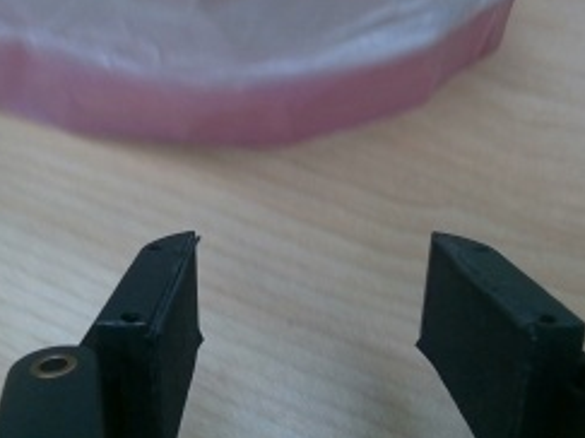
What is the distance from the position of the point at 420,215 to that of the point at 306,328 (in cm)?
5.0

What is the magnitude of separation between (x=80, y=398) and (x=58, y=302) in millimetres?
85

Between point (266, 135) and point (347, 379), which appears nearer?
point (347, 379)

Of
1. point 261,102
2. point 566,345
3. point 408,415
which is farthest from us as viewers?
point 261,102

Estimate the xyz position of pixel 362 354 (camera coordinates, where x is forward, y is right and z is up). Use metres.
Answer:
(0.132, 0.018, -0.035)

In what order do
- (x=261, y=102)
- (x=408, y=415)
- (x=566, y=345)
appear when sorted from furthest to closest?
(x=261, y=102)
(x=408, y=415)
(x=566, y=345)

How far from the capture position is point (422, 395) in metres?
0.128

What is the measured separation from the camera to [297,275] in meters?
0.144

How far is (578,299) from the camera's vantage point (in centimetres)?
14.6

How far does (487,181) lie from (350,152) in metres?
0.043

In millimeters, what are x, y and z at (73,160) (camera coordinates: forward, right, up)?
(162, -69, 18)

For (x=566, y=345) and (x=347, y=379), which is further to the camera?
(x=347, y=379)

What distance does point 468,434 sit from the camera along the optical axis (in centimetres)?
12.3

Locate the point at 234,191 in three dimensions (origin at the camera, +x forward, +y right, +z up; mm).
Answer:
(159, -18, 8)

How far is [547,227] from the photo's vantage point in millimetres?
158

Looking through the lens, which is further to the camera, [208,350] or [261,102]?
[261,102]

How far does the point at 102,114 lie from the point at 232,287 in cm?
7.2

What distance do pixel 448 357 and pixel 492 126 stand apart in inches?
4.38

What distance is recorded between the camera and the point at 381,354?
133mm

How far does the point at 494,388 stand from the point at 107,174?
4.94 inches

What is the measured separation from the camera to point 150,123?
16.3 cm

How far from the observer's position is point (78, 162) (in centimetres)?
16.1

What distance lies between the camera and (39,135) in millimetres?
166
